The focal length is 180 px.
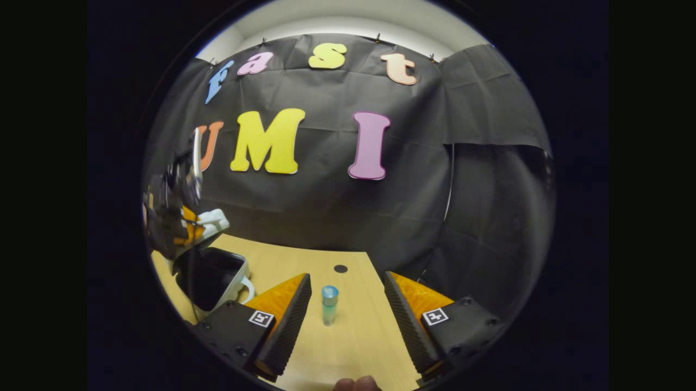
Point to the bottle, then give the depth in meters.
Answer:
(328, 303), 0.341 meters

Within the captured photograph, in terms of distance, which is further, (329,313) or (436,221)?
(436,221)

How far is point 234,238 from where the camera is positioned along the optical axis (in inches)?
32.74

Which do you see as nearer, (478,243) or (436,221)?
(478,243)

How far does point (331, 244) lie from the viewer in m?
0.843

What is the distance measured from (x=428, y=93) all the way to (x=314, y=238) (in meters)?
1.087

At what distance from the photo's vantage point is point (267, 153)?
71.9 cm

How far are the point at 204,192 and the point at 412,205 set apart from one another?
3.555 ft

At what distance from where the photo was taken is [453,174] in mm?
843

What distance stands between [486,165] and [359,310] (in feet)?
2.936

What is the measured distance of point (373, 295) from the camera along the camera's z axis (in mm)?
562

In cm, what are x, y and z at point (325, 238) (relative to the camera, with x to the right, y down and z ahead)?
(-8.5, 13.8, 83.1)

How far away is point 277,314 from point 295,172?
0.736m

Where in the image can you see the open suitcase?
(211, 273)

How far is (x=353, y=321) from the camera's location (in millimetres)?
429

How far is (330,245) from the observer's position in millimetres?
843

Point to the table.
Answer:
(353,347)

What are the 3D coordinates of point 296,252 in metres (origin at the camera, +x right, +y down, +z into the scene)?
(-0.224, 0.217, 0.803)

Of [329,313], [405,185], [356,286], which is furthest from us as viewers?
[405,185]

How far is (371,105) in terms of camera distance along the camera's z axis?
696 millimetres
